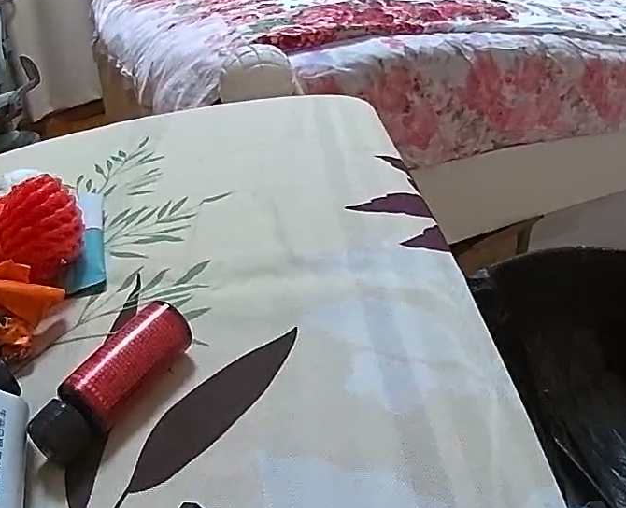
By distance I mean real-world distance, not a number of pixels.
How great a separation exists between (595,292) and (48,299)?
0.364m

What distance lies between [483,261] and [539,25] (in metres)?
0.483

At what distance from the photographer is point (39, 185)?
0.253 m

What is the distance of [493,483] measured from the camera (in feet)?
0.552

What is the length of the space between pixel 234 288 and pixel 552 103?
87.6 cm

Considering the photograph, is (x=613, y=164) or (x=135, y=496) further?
(x=613, y=164)

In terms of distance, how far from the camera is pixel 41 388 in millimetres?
214

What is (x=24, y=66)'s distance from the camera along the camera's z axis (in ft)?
7.324

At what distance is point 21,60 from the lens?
7.322 ft

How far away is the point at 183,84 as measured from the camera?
29.71 inches

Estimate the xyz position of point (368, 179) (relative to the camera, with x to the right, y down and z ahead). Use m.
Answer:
(0.033, -0.046, 0.351)

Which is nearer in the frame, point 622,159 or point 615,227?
point 622,159

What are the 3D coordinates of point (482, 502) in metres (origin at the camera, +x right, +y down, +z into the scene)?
(0.052, 0.077, 0.162)

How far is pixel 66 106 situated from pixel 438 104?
251.4 cm

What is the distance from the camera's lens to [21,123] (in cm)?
269.1

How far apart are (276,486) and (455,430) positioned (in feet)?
0.213

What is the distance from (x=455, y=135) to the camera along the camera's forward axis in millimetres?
893

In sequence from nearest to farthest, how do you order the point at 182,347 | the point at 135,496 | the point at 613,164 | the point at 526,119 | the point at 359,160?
1. the point at 135,496
2. the point at 182,347
3. the point at 359,160
4. the point at 526,119
5. the point at 613,164

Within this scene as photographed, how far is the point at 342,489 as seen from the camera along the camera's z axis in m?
0.168

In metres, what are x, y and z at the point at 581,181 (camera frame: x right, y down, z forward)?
(0.542, -0.167, 1.095)

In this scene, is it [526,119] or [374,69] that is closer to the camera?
[374,69]

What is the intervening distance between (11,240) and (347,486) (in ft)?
0.635

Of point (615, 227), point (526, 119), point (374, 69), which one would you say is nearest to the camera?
point (374, 69)
